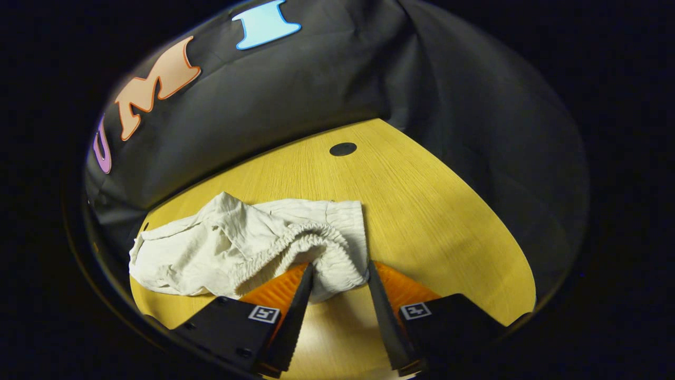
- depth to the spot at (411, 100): 15.7 in
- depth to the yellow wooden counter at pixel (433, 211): 7.6 in
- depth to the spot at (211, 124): 10.7 in
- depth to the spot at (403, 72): 13.2 in
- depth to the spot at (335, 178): 10.9 in
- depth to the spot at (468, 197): 7.5 in
